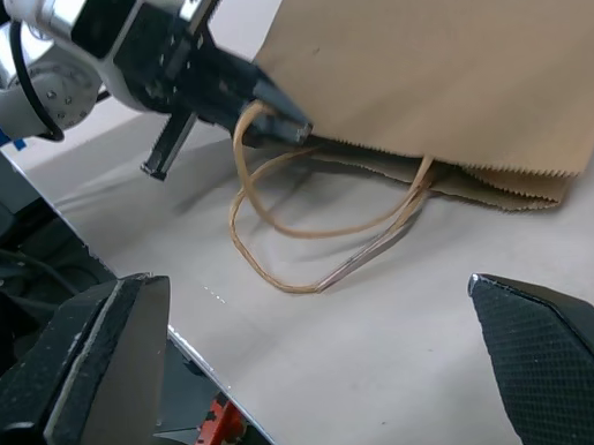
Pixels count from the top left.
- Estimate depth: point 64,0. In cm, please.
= 19.7
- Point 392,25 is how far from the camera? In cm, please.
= 26.5
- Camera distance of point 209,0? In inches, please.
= 8.7
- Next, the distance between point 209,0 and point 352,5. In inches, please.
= 4.0
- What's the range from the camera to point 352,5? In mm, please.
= 284
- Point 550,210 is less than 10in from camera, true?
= yes
